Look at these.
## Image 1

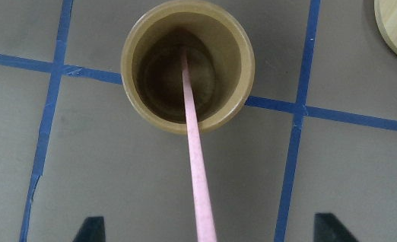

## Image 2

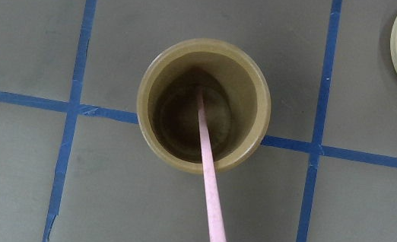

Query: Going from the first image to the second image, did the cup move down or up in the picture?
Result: down
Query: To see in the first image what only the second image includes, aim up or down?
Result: up
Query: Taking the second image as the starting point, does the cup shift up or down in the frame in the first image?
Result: up
